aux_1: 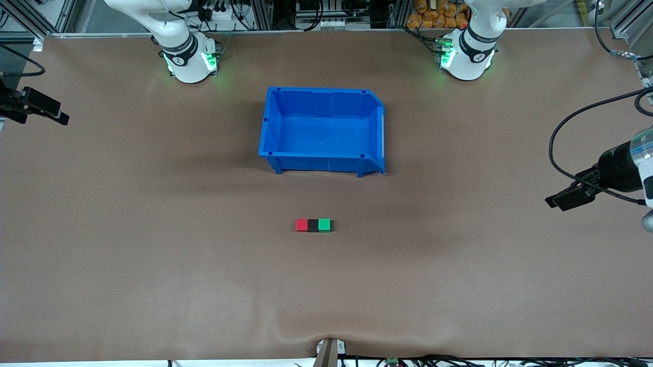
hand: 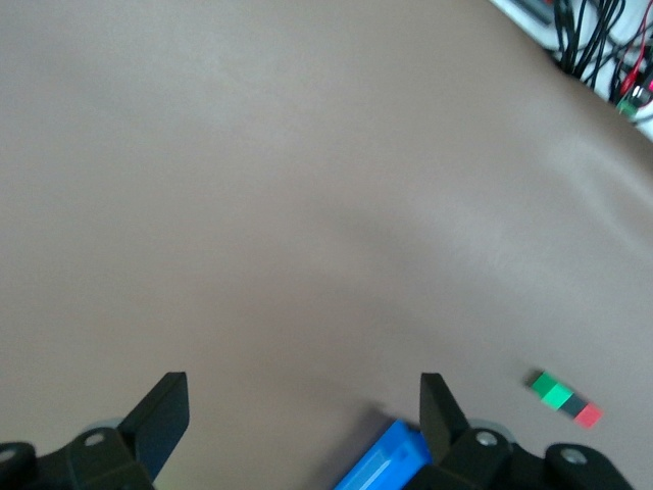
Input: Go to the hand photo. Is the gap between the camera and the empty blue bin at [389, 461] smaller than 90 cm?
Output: yes
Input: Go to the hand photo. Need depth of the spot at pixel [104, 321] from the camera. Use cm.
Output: 57.9 cm
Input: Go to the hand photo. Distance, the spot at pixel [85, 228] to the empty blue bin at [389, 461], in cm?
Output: 54.6 cm
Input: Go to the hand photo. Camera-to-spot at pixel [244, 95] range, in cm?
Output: 50.9 cm
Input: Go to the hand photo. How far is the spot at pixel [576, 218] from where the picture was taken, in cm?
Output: 56.5 cm
